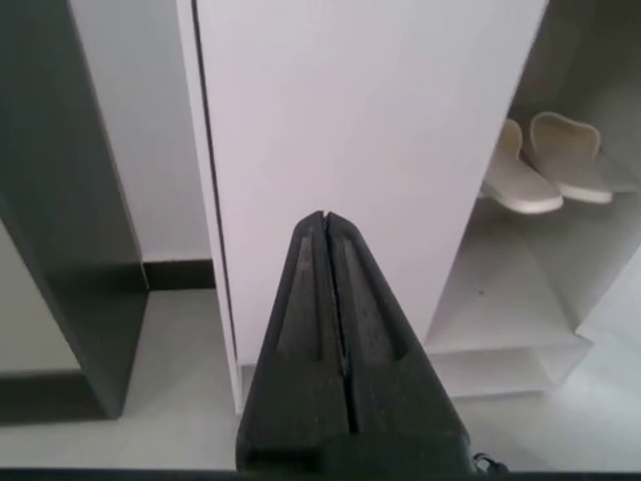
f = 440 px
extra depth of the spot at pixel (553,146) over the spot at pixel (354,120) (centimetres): 21
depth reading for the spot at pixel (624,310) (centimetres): 57
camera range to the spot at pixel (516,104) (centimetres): 67
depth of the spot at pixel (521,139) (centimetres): 57
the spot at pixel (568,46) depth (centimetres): 64
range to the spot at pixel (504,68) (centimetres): 35
